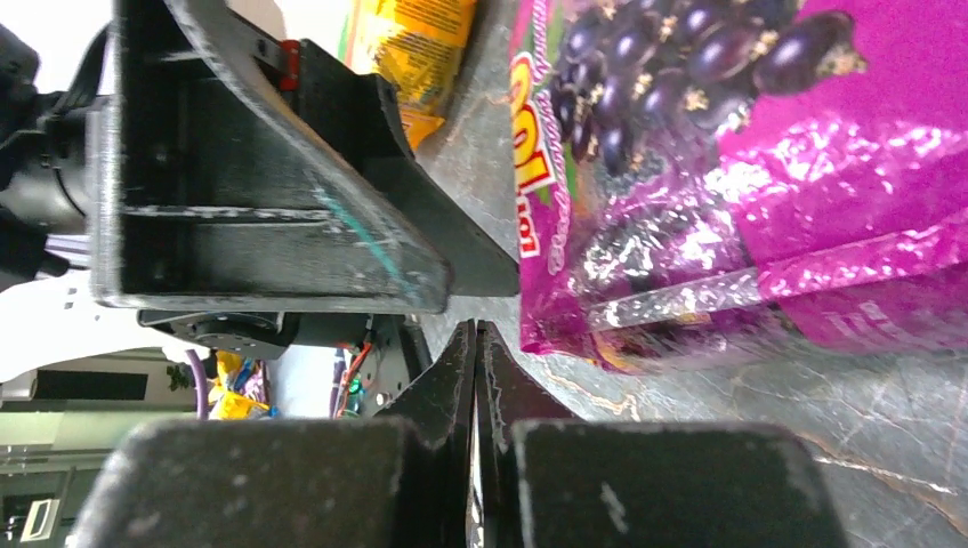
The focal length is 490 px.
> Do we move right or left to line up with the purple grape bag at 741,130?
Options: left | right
right
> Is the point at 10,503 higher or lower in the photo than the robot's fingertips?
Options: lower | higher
lower
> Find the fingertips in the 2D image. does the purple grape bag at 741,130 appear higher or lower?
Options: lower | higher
higher
